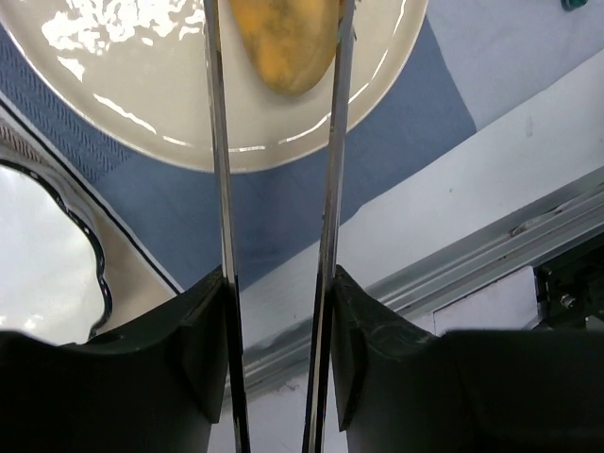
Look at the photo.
Side offset from my fingertips to the plate located at (x=123, y=60)? 0.079 meters left
Robot self-check: advance 0.05 meters in gripper direction; still short of the plate located at (x=123, y=60)? Yes
